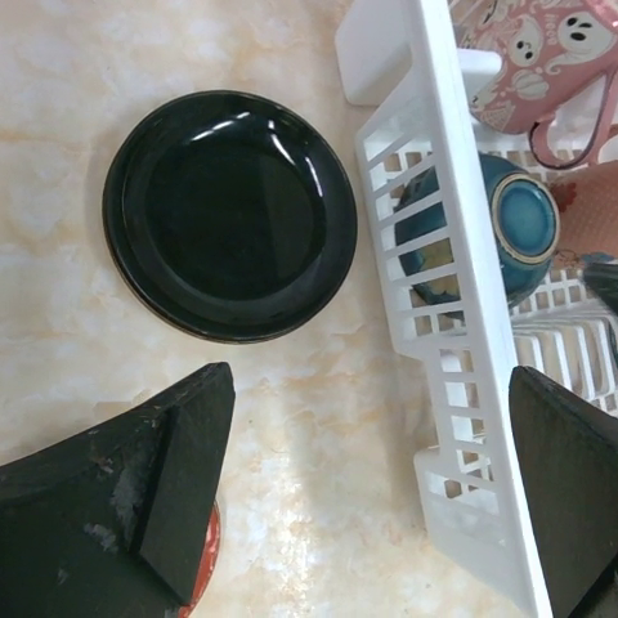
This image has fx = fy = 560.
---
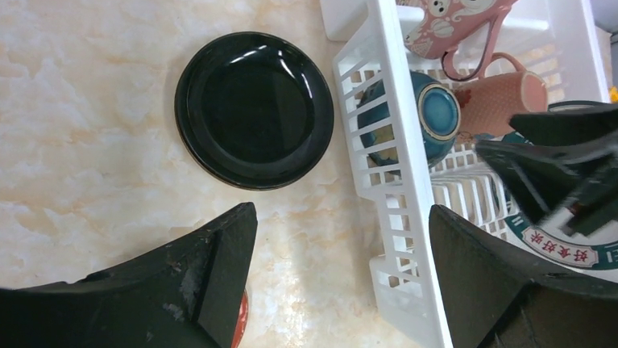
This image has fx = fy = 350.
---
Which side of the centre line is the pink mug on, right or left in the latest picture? right
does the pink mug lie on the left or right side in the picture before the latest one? right
